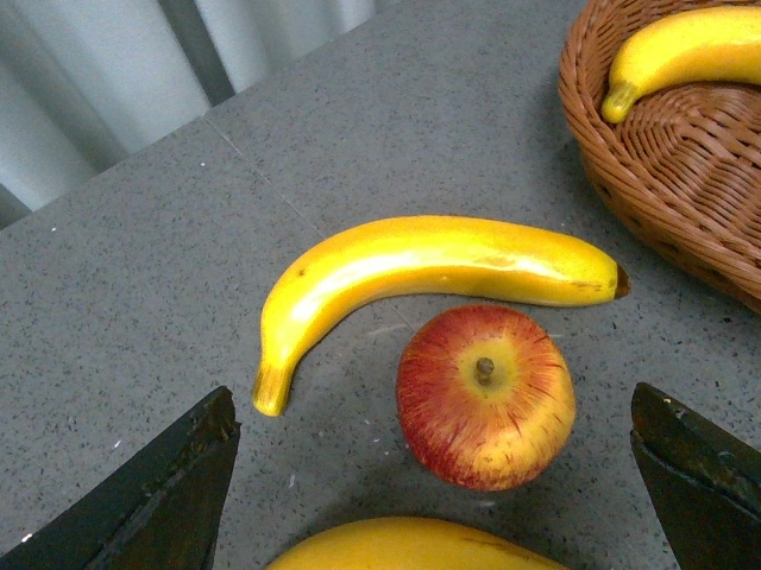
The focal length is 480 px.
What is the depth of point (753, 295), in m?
0.20
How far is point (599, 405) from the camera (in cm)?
22.4
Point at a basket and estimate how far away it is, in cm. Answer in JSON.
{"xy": [674, 171], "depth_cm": 27.1}
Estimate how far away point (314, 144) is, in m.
0.34
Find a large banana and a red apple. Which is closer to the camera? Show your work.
Large banana: pixel (416, 254), depth ≈ 23.6 cm
Red apple: pixel (484, 388), depth ≈ 17.2 cm
Comparison: 17.2 < 23.6
Closer to the camera: red apple
